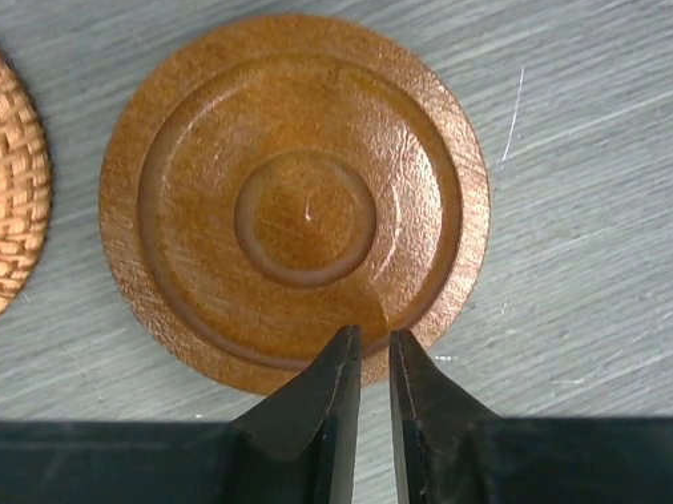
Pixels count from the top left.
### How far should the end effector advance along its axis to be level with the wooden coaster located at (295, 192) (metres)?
0.03 metres or so.

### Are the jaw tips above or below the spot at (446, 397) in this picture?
The jaw tips appear above the spot at (446, 397) in the picture.

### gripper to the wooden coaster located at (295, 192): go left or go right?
Should be left.

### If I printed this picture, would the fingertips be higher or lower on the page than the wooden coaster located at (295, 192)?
In the picture, the fingertips appear lower than the wooden coaster located at (295, 192).

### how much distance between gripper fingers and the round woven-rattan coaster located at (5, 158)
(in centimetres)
Distance is 11 centimetres.

